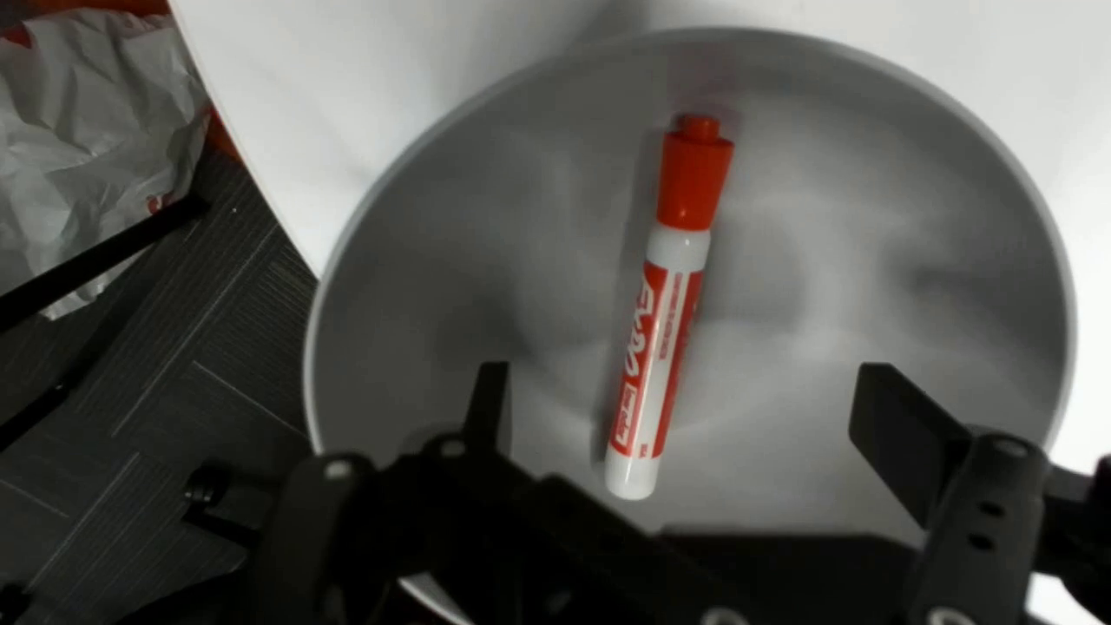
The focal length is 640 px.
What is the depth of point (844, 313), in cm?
18.9
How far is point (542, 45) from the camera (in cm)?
16.9
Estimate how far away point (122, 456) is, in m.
1.159
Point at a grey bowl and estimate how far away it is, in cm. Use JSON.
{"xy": [433, 261], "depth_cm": 15.4}
